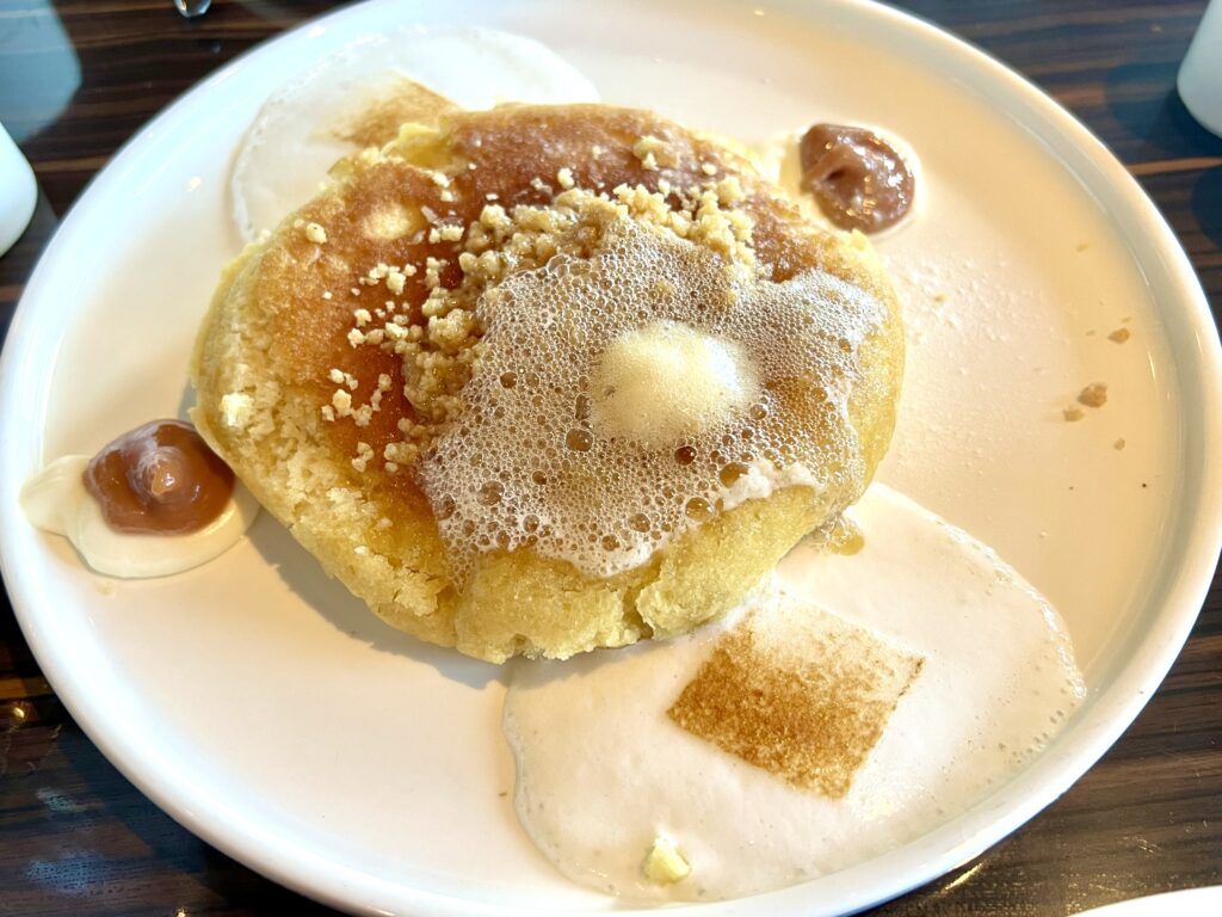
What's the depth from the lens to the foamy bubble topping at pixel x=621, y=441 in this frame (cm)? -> 23.6 cm.
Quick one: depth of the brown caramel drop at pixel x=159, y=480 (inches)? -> 9.6 in.
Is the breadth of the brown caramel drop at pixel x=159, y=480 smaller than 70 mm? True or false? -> True.
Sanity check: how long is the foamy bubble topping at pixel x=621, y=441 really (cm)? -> 9.7 cm.
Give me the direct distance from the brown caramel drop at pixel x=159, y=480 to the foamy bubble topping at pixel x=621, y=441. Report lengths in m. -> 0.094 m.
